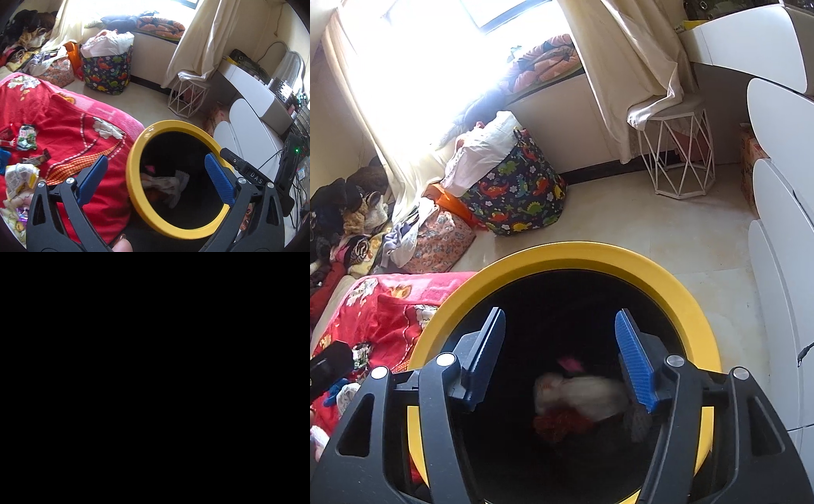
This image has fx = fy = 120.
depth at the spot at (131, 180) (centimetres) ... 15.1
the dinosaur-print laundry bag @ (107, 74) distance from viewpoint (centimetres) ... 95.3
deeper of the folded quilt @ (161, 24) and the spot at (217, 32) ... folded quilt @ (161, 24)
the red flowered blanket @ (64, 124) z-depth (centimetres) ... 20.6
